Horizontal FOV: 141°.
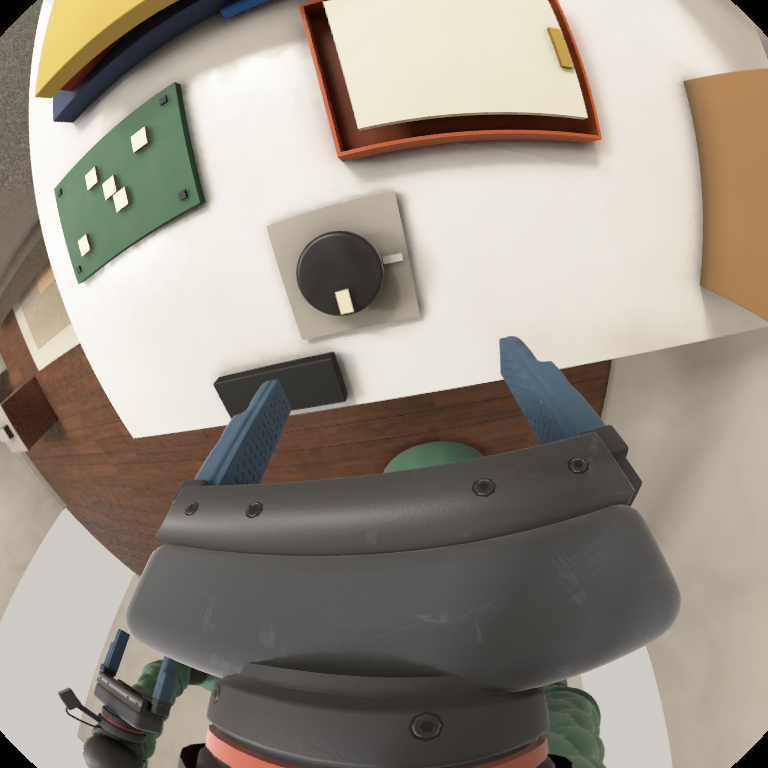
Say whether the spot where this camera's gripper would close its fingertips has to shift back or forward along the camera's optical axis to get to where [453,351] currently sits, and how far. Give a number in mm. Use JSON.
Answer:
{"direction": "forward", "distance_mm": 140}

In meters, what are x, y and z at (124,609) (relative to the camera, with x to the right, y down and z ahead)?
(-3.631, 3.155, 2.436)

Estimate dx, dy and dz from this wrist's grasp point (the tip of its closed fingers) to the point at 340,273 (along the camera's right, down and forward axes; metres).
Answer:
(-0.035, -0.079, 0.070)

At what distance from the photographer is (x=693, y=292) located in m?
0.236

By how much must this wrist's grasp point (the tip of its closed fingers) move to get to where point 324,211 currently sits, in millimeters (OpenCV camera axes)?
(-50, -135, 69)

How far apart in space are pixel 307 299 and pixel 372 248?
64mm

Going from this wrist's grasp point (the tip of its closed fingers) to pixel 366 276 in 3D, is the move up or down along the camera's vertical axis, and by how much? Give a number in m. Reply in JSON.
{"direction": "up", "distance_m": 0.076}

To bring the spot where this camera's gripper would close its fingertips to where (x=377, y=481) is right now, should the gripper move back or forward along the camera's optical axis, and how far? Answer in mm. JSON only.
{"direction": "back", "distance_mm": 88}

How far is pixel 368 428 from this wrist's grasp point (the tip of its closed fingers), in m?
1.155

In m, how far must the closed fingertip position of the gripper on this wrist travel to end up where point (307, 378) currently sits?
0.160

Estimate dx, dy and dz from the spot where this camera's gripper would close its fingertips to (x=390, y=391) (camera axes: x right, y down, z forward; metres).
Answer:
(0.004, 0.012, 0.165)

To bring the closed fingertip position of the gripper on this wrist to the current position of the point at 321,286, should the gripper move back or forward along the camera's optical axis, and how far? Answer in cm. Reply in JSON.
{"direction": "forward", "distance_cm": 7.5}

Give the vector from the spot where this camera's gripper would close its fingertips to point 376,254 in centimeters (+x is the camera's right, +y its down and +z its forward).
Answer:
(-0.8, -9.1, 6.3)

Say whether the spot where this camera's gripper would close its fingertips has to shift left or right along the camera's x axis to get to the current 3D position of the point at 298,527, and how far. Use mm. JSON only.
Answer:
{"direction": "left", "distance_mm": 20}

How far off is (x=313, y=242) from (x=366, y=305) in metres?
0.064

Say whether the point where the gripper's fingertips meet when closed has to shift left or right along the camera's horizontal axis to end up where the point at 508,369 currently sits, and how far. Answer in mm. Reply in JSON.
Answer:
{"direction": "right", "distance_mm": 54}

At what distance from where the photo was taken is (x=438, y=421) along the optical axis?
1.263 metres

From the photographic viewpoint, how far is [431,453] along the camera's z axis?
48.93 inches

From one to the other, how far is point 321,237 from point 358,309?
6.3 centimetres

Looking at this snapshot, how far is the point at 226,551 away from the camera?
56mm
